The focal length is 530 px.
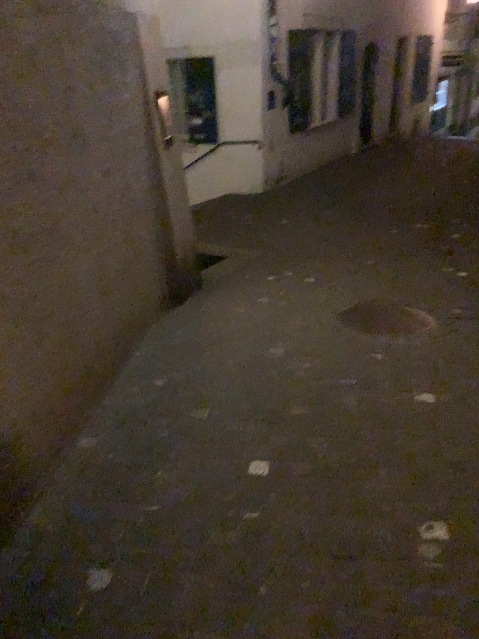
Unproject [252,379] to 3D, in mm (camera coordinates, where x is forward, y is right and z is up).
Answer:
(3158, 80, -397)

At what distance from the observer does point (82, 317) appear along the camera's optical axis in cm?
269

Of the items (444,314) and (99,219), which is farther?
(444,314)

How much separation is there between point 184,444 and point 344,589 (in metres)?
1.03

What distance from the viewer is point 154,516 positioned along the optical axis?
2.02m

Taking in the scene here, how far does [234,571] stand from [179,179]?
144 inches

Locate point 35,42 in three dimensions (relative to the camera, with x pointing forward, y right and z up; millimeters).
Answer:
(2143, -819, 1087)

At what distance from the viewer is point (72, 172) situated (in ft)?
8.41

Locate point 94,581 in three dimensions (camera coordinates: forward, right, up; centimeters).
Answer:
(172, -46, -87)

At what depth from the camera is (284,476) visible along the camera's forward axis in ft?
7.41

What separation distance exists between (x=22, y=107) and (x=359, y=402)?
2.14 metres

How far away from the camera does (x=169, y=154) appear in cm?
453

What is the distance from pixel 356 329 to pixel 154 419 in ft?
6.08

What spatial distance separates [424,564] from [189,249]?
3.52 m

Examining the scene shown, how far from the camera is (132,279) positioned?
3658 millimetres

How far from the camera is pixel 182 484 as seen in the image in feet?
7.26

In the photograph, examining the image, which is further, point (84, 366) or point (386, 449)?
point (84, 366)

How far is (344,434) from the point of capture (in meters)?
2.58

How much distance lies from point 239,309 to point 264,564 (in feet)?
9.09

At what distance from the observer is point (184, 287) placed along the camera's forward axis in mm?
4699

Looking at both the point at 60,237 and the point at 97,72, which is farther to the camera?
the point at 97,72

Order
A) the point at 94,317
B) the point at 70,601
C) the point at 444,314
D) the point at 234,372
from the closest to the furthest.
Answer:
the point at 70,601
the point at 94,317
the point at 234,372
the point at 444,314

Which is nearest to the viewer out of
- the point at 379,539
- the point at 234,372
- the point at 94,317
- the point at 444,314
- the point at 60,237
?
the point at 379,539
